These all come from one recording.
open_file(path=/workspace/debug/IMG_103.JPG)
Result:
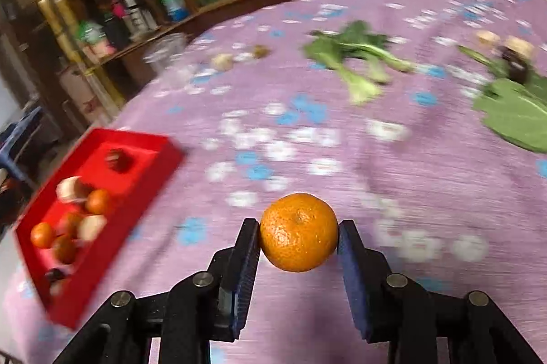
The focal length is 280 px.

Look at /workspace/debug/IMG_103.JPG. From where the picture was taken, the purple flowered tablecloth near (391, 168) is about 19.2 cm away.
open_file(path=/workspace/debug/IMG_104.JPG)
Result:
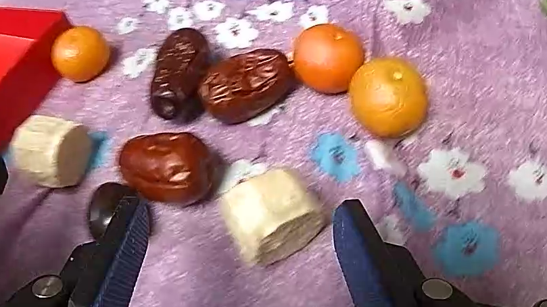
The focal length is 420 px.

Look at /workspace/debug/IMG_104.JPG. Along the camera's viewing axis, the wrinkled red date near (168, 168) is 15.9 cm out.
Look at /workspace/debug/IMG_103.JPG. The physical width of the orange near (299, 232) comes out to 3.3 cm.
